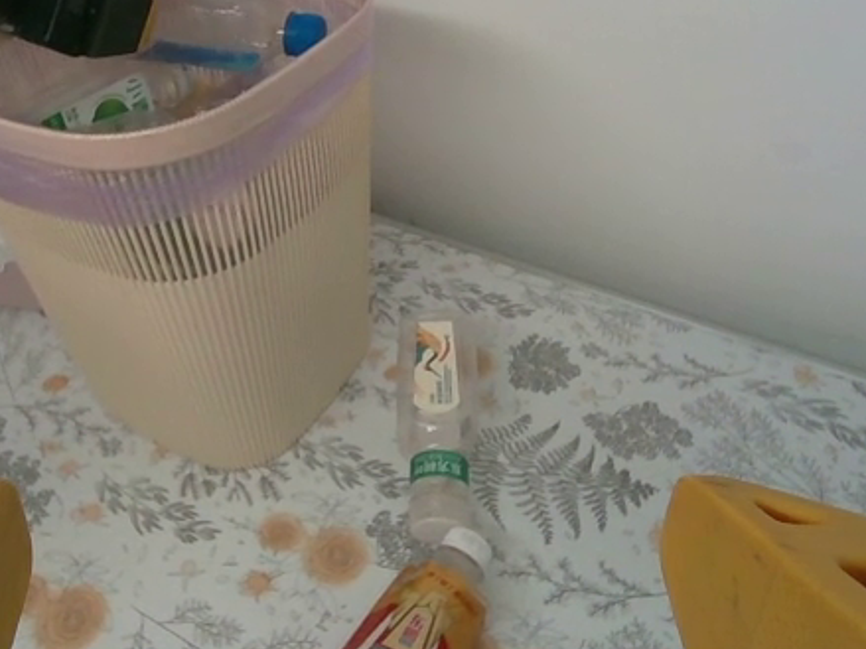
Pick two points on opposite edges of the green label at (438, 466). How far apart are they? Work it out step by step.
Actual size ≈ 3.8 cm
Opposite edges: (411, 466), (468, 466)
Size in the image = 468 - 411 = 57 px
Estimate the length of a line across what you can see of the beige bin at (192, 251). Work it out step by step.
Actual size ≈ 25.8 cm
Opposite edges: (34, 291), (367, 99)
Size in the image = √((367 - 34)² + (291 - 99)²) = 384 px
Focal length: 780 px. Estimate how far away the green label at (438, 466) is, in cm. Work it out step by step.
Distance from the camera = focal length × actual size / size in the image = 780 × 3.8 / 57 = 52.0 cm
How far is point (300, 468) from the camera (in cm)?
56.9
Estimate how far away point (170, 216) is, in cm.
41.0
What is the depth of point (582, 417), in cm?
58.2
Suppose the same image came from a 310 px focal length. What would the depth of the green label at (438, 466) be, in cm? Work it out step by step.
Distance from the camera = focal length × actual size / size in the image = 310 × 3.8 / 57 = 20.7 cm
